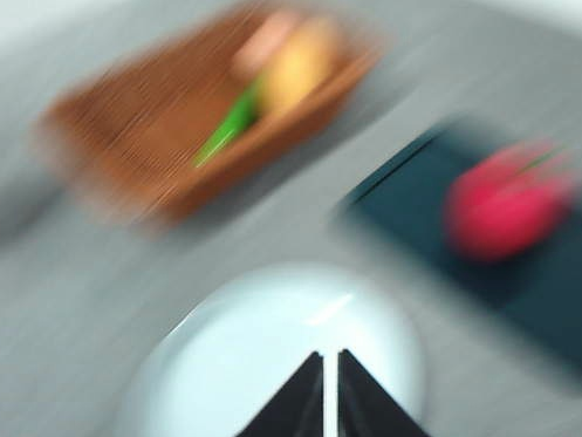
Q1. quick q: the spot at (175, 109) farther from cam than the spot at (528, 212)? Return a boolean.
A1. true

Q2. Find the distance between the spot at (19, 165) and the camera. Answer in centimetres. Number only.
A2. 57.7

Q3. Give the depth of the spot at (272, 231) relative to the camera. Answer in centimetres. Number only.
A3. 47.8

